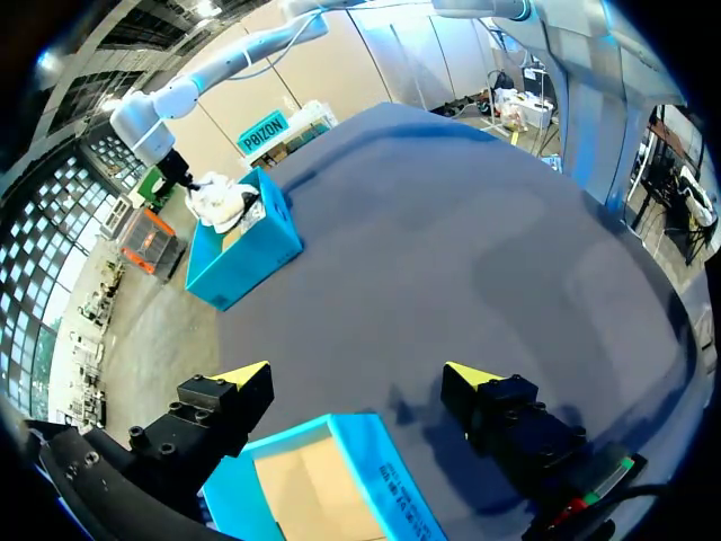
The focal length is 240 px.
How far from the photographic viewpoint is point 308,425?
21.7 centimetres

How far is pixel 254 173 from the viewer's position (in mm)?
695

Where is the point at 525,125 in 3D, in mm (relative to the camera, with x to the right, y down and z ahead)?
(1606, -1448, 1516)

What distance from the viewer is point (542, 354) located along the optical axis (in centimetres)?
26.2

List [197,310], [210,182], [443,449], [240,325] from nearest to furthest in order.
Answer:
1. [443,449]
2. [210,182]
3. [240,325]
4. [197,310]

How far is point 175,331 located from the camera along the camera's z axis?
7.009 feet

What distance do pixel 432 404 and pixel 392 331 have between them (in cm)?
13.7

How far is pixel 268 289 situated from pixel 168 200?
23.090ft

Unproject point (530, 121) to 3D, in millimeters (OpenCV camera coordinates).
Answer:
(1681, -1519, 1493)

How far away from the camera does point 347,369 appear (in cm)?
38.3

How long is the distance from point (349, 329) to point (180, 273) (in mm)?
3535

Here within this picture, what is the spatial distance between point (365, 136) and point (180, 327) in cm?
268.3

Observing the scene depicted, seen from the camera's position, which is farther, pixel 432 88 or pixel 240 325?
pixel 432 88

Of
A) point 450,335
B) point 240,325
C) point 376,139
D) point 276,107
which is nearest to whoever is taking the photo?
point 450,335

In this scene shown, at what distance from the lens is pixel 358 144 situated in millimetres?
771

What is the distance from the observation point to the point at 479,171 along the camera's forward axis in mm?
483

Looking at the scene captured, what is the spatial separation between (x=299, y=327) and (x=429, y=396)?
28.5 cm

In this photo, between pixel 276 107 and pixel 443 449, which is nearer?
pixel 443 449

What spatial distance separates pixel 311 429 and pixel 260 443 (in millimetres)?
79

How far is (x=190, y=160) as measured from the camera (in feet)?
6.04

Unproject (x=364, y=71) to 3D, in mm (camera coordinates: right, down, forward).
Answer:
(55, -1881, 1588)

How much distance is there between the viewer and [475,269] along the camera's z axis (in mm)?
377

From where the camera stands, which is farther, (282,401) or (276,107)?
(276,107)
